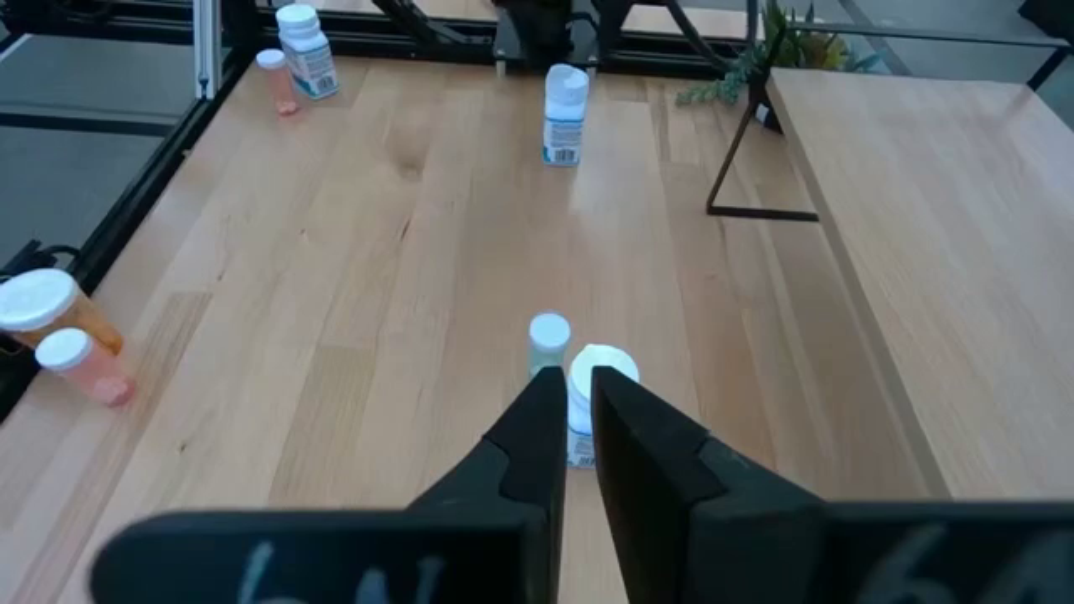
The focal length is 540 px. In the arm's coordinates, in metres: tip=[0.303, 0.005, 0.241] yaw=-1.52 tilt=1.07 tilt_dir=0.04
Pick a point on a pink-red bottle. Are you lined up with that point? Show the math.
Pink-red bottle: pixel (69, 353)
Going straight down, the gripper lands: below the image
Error right in the image ≈ -0.289 m
Error up in the image ≈ 0.127 m
Image right, in the arm's axes = (cos(yaw), sin(yaw)) = (cos(-1.52), sin(-1.52)) = (0.051, -0.999)
Image up, in the arm's axes = (-sin(yaw), cos(yaw)) = (0.999, 0.051)
Move = error right × image right + error up × image up = -0.289 × (0.051, -0.999) + 0.127 × (0.999, 0.051) = (0.112, 0.295) m
Target = tip + move = (0.303, 0.005) + (0.112, 0.295) = (0.415, 0.300) m
Distance to move = √(0.112² + 0.295²) = 0.316 m
Lined up (within 0.02 m)? 0.316 ≥ 0.02, so no
